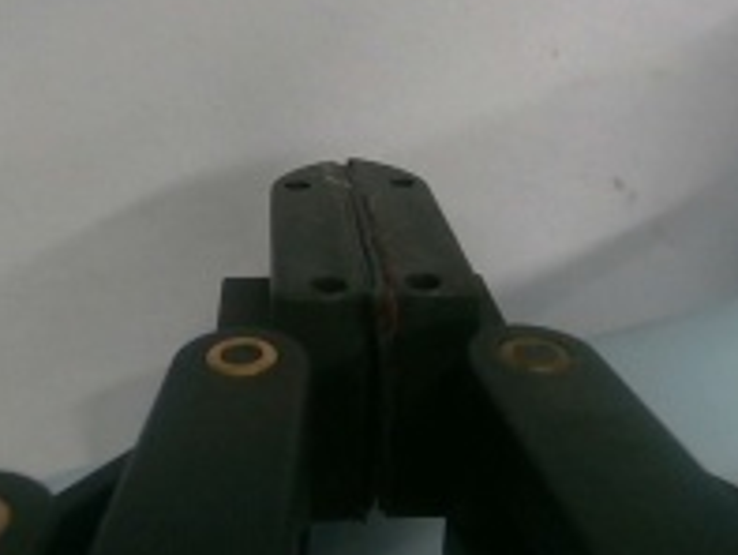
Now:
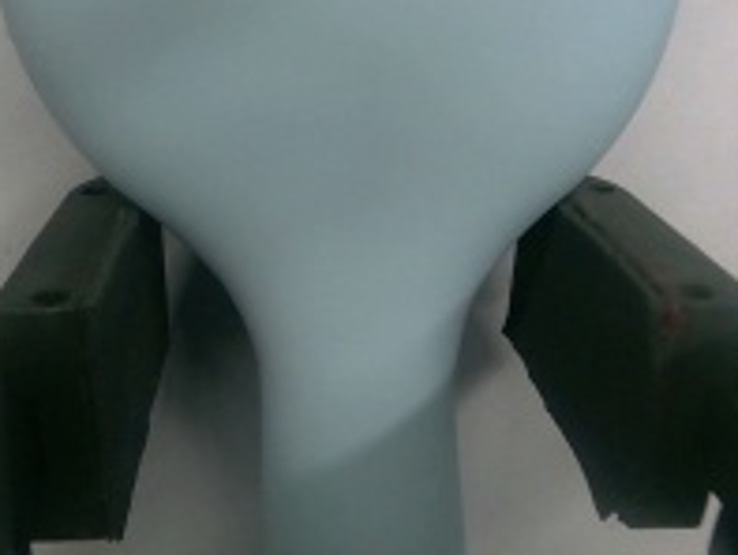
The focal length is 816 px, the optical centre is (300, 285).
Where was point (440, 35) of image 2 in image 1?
out of view
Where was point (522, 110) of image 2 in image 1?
out of view
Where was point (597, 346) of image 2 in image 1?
on the gripper
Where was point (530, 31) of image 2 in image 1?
out of view
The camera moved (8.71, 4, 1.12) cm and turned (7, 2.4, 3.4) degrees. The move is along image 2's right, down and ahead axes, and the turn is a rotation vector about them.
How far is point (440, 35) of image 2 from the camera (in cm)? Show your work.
Match in image 1: out of view, so can't triangulate
Depth ≈ 7.7 cm
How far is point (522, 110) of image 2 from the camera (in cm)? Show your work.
Match in image 1: out of view, so can't triangulate
Depth ≈ 7.9 cm
